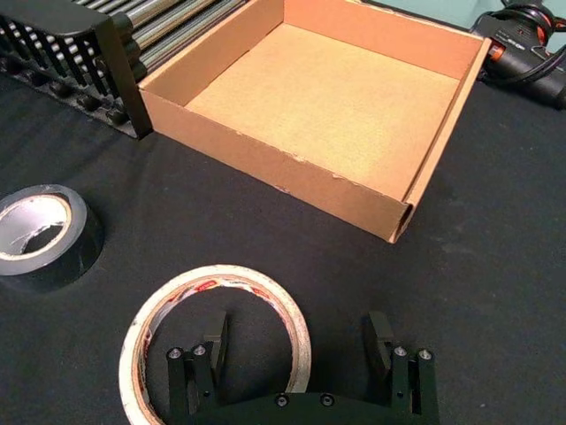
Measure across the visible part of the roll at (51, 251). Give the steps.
Actual span: about 6.2 cm
Edge pixels: (51, 185), (51, 289)
Apparent span = 289 - 185 = 104 px
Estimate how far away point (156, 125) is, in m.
0.26
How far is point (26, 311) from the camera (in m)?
0.19
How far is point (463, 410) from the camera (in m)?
0.16
